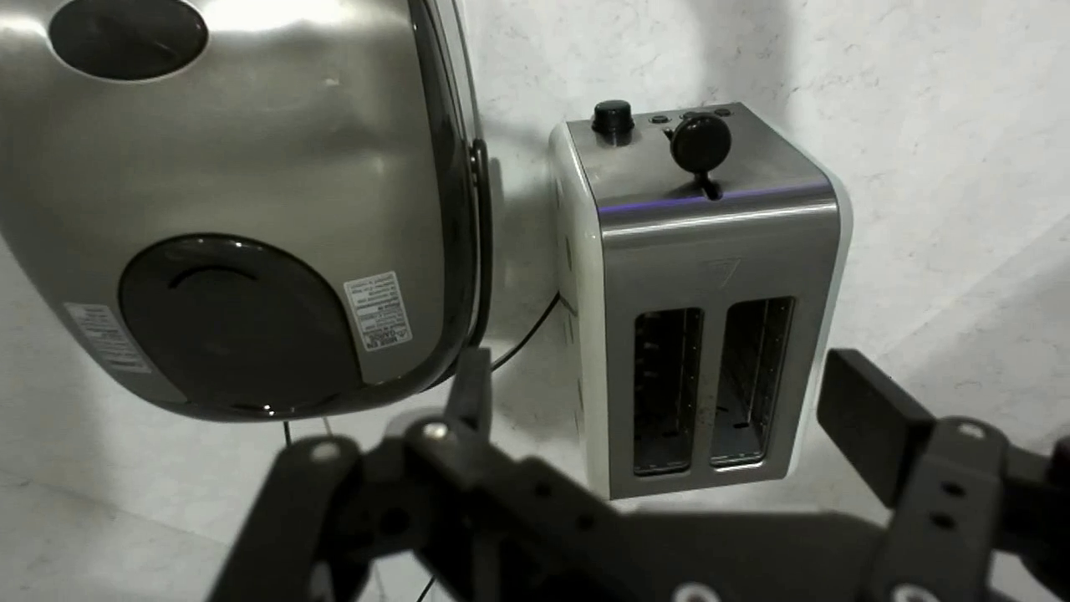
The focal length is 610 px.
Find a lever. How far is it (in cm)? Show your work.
Position in the image: (700, 145)
Edge pixels: (681, 123), (721, 163)
Size in the image = √((721 − 681)² + (163 − 123)²) = 57 px
Real size ≈ 3.2 cm
Distance from the camera = focal length × real size ÷ size in the image = 610 × 3.2 ÷ 57 = 34.2 cm
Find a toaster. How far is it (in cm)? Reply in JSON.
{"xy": [710, 260], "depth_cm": 33.1}
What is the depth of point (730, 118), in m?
0.414
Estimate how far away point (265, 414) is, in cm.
34.7
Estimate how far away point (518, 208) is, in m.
0.508
